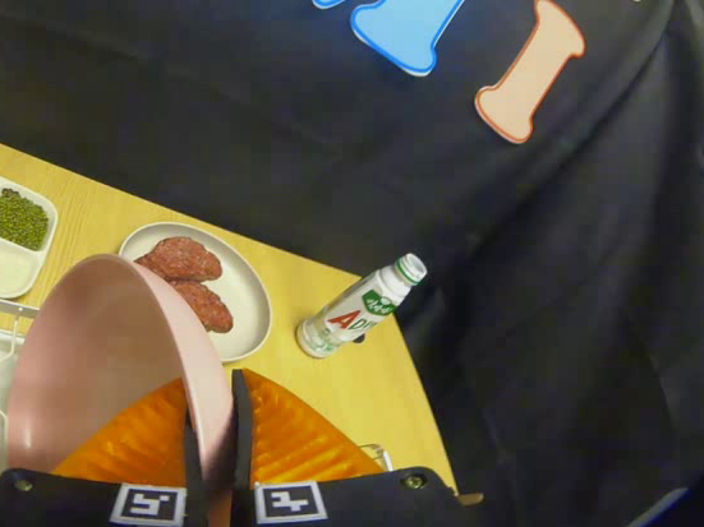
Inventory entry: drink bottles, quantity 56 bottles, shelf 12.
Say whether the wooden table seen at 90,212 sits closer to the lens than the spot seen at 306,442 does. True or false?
false
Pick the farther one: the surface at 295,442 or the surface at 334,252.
surface at 334,252
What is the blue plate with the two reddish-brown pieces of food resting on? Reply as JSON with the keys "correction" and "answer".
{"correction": "The plate is white, not blue.", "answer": "a light wooden table"}
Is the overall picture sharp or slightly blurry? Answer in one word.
Blurry
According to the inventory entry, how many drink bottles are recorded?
56 bottles
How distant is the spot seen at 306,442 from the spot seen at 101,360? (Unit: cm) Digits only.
15.6
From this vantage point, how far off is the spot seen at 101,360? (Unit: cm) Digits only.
19.6
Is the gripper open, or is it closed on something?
The gripper is closed on the rim of a pink bowl-like object.
